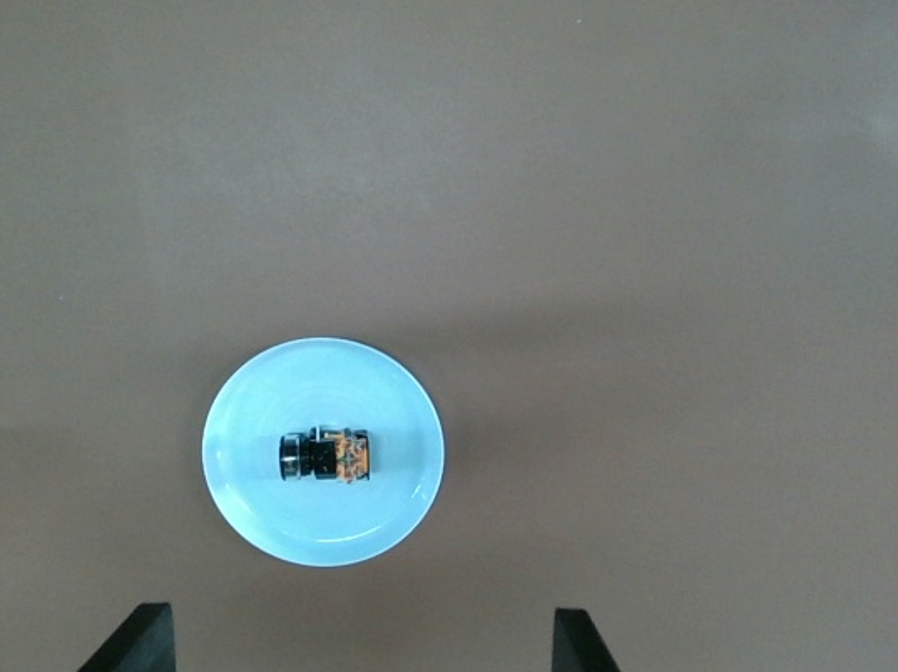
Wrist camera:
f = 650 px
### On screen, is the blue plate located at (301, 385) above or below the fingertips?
Above

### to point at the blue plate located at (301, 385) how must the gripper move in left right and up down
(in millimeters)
Left 71 mm / up 23 mm

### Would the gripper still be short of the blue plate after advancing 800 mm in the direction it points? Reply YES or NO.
NO

